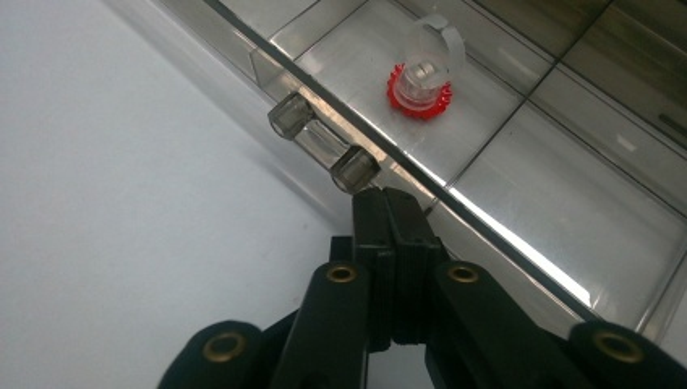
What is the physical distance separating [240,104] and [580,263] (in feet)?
0.391

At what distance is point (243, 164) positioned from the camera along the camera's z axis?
11.6 centimetres

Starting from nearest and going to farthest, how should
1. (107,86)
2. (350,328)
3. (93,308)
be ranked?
(350,328) < (93,308) < (107,86)

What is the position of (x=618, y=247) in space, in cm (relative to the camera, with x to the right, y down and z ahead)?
(9.0, 1.7, 11.4)

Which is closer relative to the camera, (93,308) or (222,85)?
(93,308)

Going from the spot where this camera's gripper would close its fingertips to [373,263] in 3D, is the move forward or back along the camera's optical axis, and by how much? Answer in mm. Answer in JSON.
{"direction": "back", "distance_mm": 44}

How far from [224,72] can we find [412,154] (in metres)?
0.074

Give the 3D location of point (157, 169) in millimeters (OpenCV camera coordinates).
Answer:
(-60, -8, 113)

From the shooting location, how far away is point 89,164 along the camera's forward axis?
112 mm

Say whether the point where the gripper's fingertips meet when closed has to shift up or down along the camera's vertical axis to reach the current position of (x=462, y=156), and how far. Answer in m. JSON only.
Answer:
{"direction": "up", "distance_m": 0.020}

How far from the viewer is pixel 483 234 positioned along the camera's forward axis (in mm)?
100

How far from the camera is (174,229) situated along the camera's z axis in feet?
0.353

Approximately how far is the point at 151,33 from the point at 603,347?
15.8cm

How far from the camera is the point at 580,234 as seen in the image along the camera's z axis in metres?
0.114

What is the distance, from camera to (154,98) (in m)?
0.122

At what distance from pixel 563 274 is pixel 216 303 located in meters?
0.099

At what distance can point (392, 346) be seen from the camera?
9.7 cm

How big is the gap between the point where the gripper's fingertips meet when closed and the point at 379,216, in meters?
0.034

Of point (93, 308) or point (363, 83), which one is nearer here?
point (93, 308)

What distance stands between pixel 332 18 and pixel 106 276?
11.9 centimetres

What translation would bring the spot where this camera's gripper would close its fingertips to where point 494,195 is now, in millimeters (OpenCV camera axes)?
(42, -6, 4)

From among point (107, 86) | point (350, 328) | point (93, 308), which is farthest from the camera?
point (107, 86)

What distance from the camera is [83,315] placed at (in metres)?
0.098

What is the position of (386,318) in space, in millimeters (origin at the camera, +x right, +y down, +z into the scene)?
(8, 24, 67)

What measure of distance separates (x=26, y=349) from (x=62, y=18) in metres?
0.114

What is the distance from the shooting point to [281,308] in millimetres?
103
